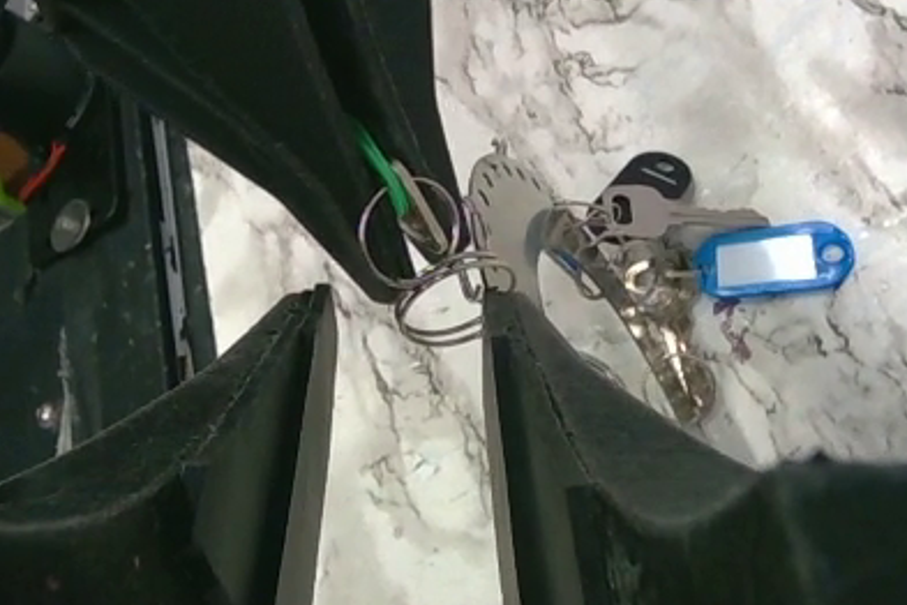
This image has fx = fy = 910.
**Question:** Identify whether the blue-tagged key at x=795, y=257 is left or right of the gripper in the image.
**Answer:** In the photo, the blue-tagged key at x=795, y=257 is found to the right of the gripper.

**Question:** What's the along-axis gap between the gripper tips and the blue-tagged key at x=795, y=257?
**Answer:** The remaining forward travel before the fingers are even with the blue-tagged key at x=795, y=257 is 7.9 cm.

